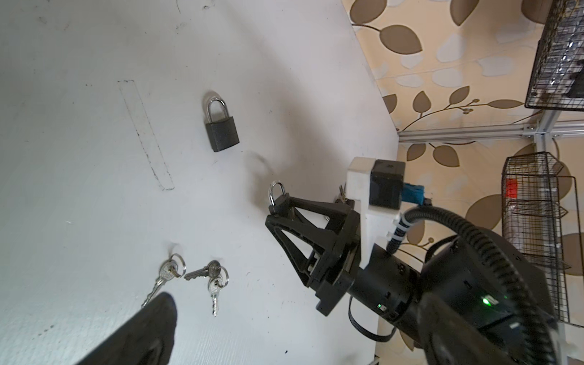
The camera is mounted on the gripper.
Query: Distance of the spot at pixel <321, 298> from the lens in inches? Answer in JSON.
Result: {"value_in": 9.4}
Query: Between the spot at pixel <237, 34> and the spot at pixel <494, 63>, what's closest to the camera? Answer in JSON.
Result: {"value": "spot at pixel <237, 34>"}
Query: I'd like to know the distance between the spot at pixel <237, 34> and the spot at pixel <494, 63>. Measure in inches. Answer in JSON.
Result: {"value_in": 25.2}
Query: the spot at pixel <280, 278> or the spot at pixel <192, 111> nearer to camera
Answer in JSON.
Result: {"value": "spot at pixel <192, 111>"}
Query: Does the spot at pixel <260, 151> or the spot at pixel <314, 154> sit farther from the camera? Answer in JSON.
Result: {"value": "spot at pixel <314, 154>"}
